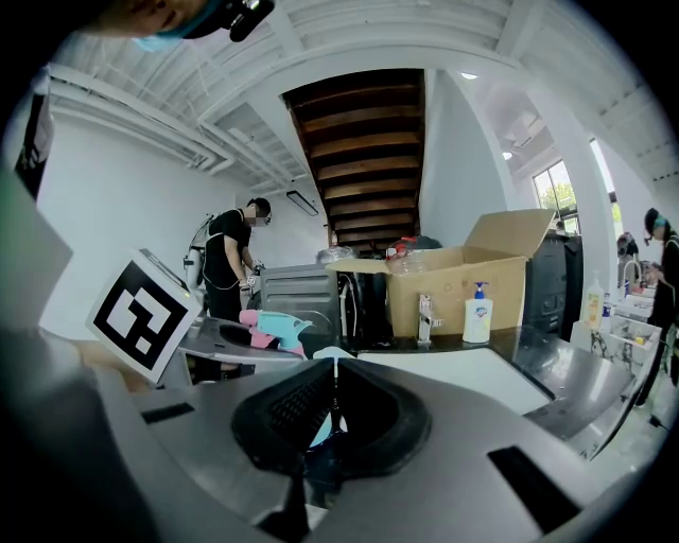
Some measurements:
How far is pixel (327, 314) from me, looking through this camera? around 0.84 metres
Measured from the camera, is pixel (383, 241) farther than pixel (340, 335)? (yes/no) yes
Distance of pixel (419, 149) from the lens? around 1.33 metres
distance camera pixel (433, 233) around 1.65 metres
